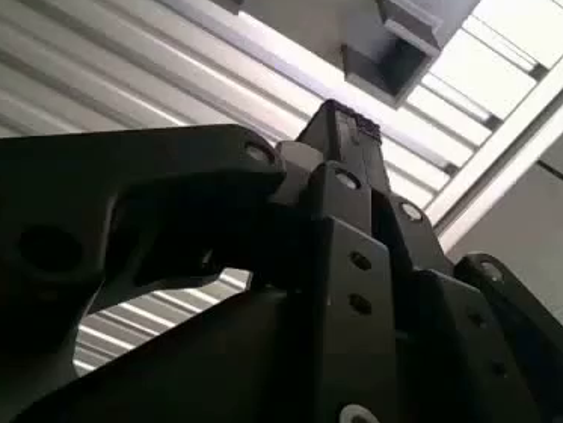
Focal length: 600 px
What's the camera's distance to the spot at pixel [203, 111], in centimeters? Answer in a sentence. From the viewpoint of this photo, the spot at pixel [203, 111] is 35.6cm away.
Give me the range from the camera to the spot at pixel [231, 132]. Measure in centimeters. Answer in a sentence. Relative to the camera, the spot at pixel [231, 132] sits at a depth of 10.7cm.
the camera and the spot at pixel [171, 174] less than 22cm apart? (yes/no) yes
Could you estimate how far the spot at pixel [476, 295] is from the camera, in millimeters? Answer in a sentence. The spot at pixel [476, 295] is at a depth of 98mm.
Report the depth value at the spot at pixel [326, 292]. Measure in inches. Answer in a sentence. Measured from the camera, the spot at pixel [326, 292] is 3.2in away.
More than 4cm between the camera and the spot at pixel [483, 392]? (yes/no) yes
